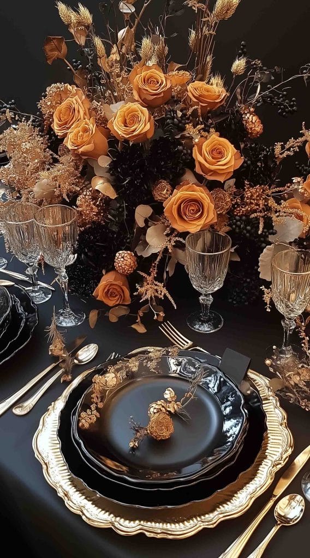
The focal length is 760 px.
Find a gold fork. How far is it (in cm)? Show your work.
Pixel: (180, 338)
Opposite edges: (160, 325), (220, 358)
Size in pixels = sqrt((220 - 160)^2 + (358 - 325)^2) = 68 px
Actual size ≈ 10.3 cm
Distance = focal length * actual size / size in pixels = 760 * 10.3 / 68 = 115.1 cm
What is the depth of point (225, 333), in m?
1.148
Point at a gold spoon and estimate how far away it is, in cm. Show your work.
Pixel: (78, 359)
Opposite edges: (15, 413), (96, 344)
Size in pixels = sqrt((96 - 15)^2 + (413 - 344)^2) = 106 px
Actual size ≈ 15.3 cm
Distance = focal length * actual size / size in pixels = 760 * 15.3 / 106 = 109.7 cm
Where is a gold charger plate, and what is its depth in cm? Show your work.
Pixel: (177, 515)
Opposite edges: (52, 486), (285, 462)
Size in pixels = sqrt((285 - 52)^2 + (486 - 462)^2) = 234 px
Actual size ≈ 27.4 cm
Distance = focal length * actual size / size in pixels = 760 * 27.4 / 234 = 89.0 cm
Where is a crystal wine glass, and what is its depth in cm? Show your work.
Pixel: (59, 253)
Opposite edges: (53, 206), (69, 326)
Size in pixels = sqrt((69 - 53)^2 + (326 - 206)^2) = 121 px
Actual size ≈ 18.5 cm
Distance = focal length * actual size / size in pixels = 760 * 18.5 / 121 = 116.2 cm
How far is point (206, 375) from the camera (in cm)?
100.4
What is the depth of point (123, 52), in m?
1.144
